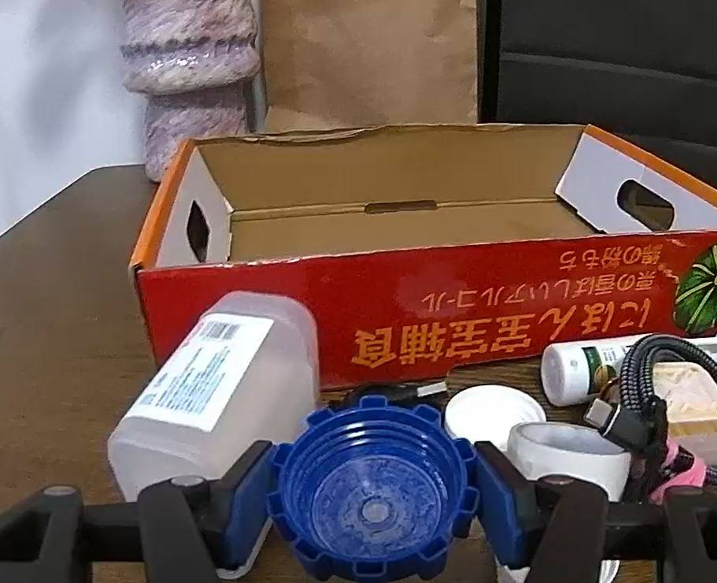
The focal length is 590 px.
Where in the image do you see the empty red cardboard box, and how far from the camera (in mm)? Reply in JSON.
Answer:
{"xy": [458, 313], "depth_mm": 257}

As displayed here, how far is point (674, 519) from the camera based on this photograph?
0.081 metres

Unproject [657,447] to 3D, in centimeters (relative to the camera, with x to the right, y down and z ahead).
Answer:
(9.5, 4.9, 16.5)

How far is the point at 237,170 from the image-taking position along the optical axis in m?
0.437

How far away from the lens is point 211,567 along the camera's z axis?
0.237ft

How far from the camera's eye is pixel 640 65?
44.8 cm

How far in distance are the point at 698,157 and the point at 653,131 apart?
5.3 centimetres

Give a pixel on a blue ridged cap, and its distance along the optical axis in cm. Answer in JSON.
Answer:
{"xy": [371, 494], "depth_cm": 14.1}

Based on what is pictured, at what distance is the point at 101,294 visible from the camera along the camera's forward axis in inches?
14.00

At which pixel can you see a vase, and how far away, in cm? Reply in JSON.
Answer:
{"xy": [186, 45], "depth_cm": 46.6}

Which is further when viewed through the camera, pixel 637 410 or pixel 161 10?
pixel 161 10

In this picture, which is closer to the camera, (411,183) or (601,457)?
(601,457)

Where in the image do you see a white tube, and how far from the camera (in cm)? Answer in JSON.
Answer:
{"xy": [584, 368], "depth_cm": 23.9}

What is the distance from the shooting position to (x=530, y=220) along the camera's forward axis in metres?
0.451

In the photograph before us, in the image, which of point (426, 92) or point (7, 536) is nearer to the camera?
point (7, 536)

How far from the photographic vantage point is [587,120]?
1.562ft

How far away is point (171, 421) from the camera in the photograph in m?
0.155

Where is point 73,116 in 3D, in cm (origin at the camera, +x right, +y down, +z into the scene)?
(-34.6, -21.4, 63.2)

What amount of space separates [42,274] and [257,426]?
0.299 meters

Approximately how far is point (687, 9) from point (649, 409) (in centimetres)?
42.0

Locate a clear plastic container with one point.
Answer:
[214,391]

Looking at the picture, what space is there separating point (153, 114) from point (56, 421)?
0.361 meters
